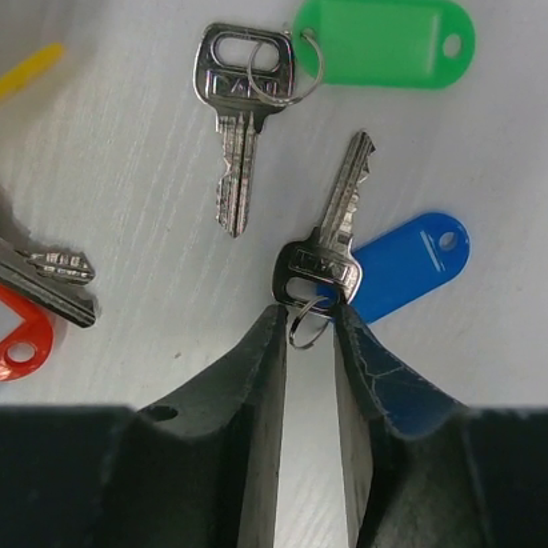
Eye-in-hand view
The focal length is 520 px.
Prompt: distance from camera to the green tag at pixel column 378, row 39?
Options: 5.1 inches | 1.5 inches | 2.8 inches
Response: 5.1 inches

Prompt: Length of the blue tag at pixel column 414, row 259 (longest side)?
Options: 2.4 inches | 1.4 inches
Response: 1.4 inches

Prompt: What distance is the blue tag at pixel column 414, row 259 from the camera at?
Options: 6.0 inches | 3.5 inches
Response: 6.0 inches

